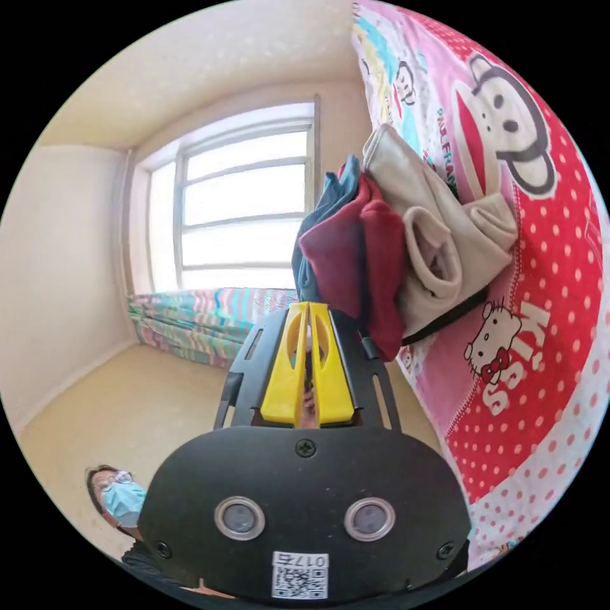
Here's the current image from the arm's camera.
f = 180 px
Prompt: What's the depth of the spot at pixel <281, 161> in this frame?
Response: Approx. 110 centimeters

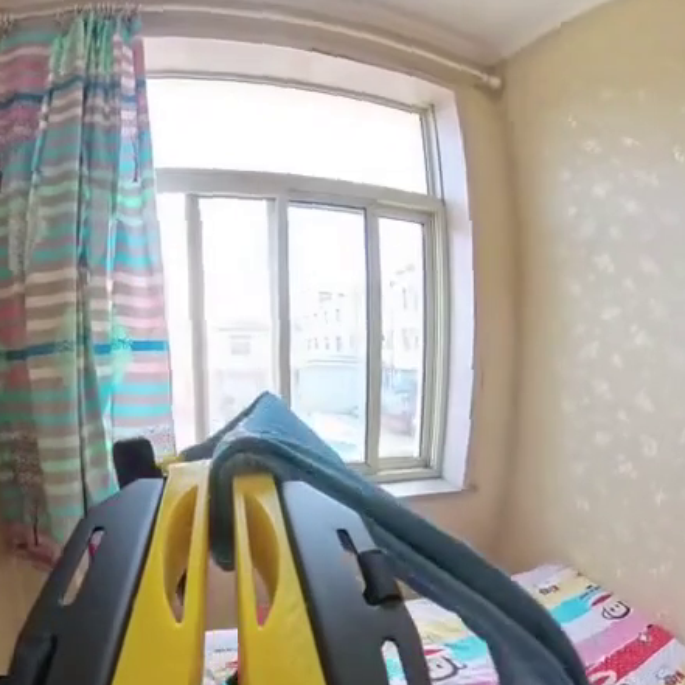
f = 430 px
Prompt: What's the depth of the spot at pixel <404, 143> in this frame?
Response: Approx. 231 centimeters

